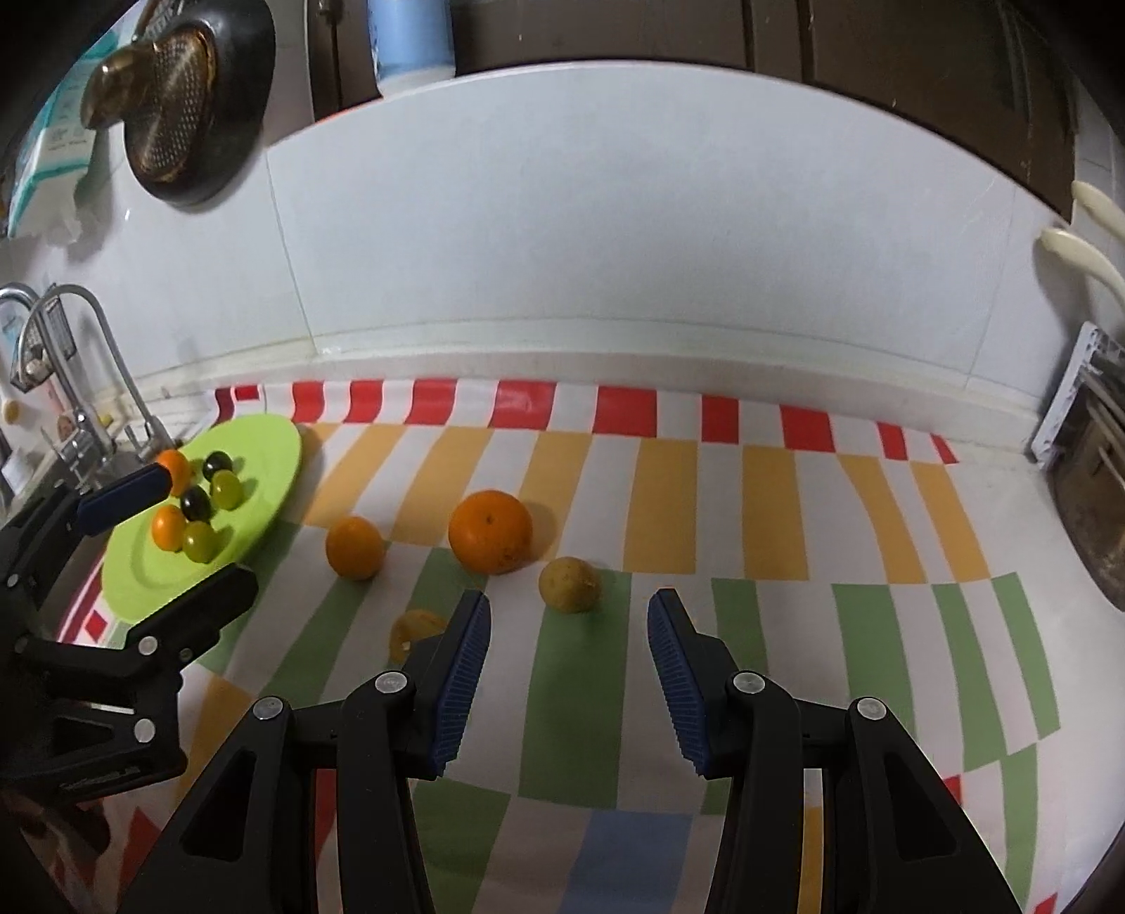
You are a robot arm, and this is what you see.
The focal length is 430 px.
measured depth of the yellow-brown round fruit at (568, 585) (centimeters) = 18.4
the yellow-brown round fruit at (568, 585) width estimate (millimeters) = 27
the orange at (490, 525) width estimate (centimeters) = 4.0
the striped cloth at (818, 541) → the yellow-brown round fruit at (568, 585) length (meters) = 0.145
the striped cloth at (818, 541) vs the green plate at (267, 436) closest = striped cloth
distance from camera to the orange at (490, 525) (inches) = 7.8
